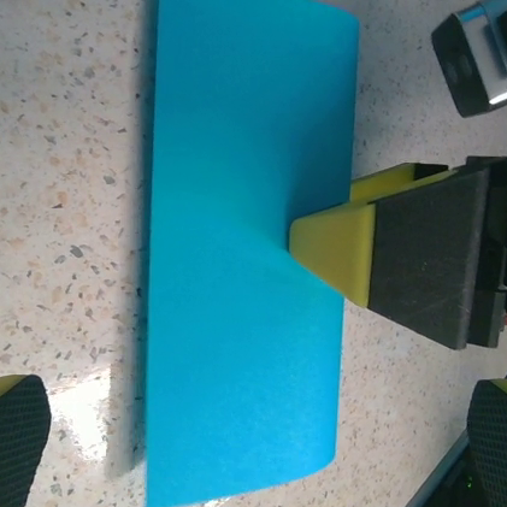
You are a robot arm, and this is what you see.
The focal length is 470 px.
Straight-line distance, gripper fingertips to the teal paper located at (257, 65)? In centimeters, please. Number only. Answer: 12.9
